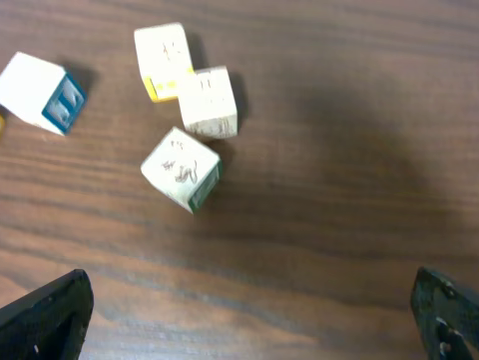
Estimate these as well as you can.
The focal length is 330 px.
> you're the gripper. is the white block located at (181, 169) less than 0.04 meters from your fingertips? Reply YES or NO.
NO.
